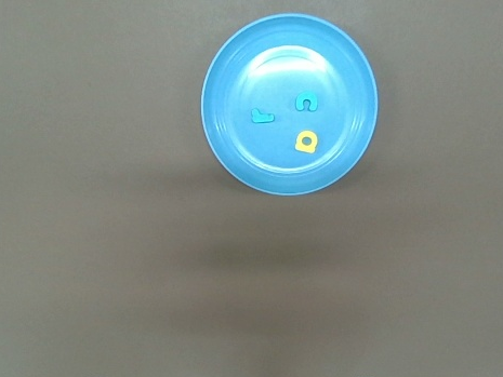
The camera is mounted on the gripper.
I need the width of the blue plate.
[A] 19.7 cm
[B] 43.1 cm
A
